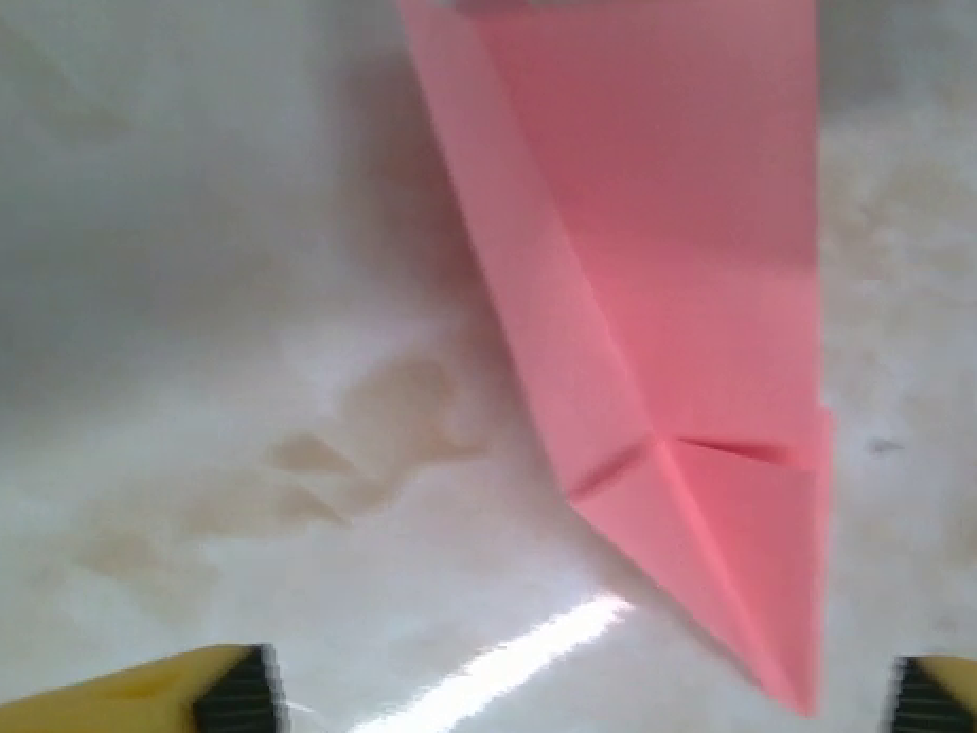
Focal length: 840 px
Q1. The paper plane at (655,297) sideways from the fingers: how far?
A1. right 0.6in

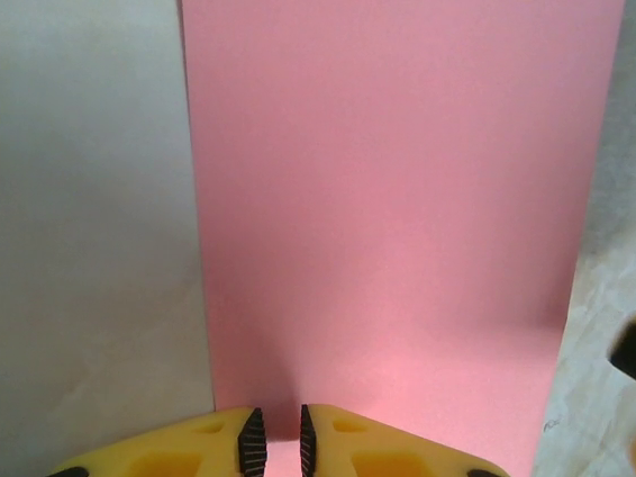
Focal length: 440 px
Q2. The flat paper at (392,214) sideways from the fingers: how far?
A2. right 1.0in

